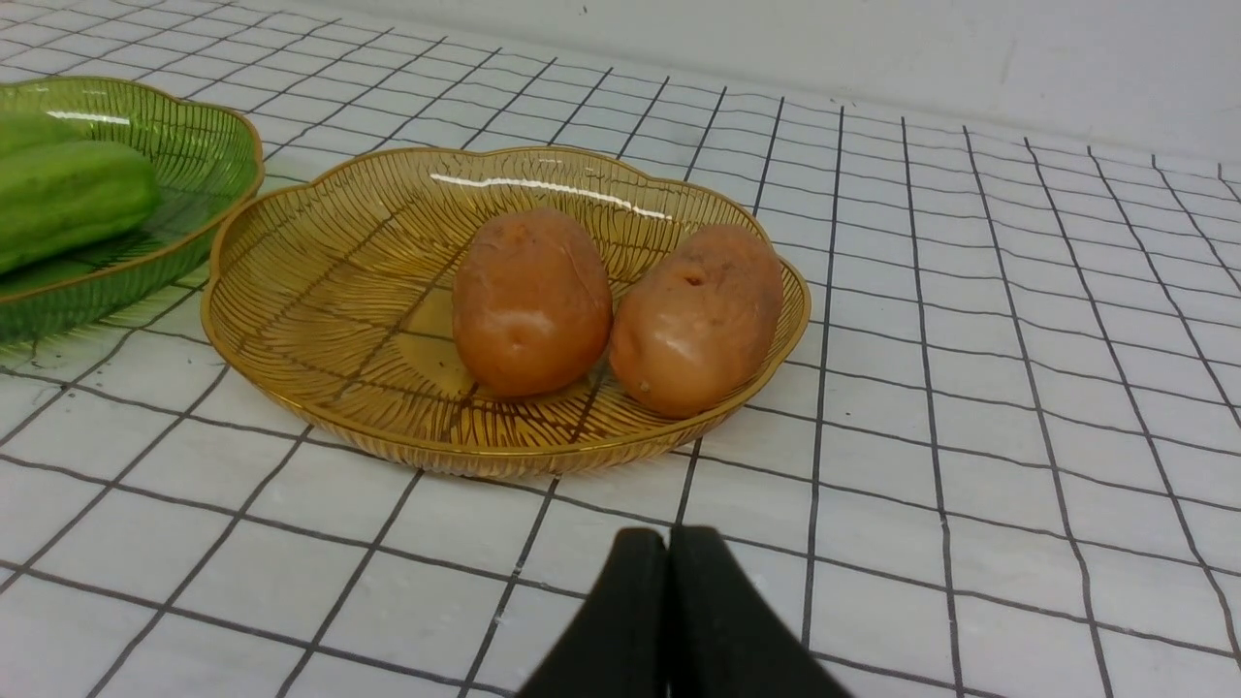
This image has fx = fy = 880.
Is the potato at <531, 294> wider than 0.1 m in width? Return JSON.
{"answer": false}
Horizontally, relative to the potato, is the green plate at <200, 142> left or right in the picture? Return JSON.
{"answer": "left"}
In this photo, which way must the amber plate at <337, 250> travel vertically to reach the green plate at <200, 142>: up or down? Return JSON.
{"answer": "up"}
